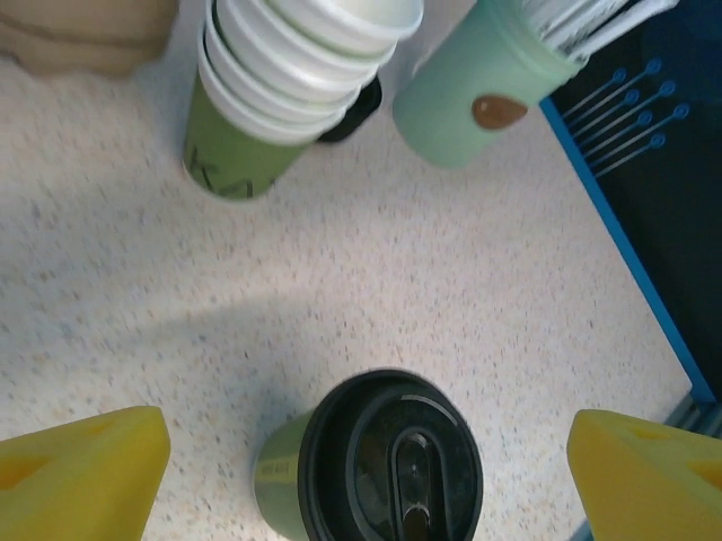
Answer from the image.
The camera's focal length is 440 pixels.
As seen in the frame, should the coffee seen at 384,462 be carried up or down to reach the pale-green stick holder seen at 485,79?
up
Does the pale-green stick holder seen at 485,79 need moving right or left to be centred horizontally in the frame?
left
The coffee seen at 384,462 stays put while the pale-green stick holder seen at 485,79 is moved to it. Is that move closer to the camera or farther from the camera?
closer
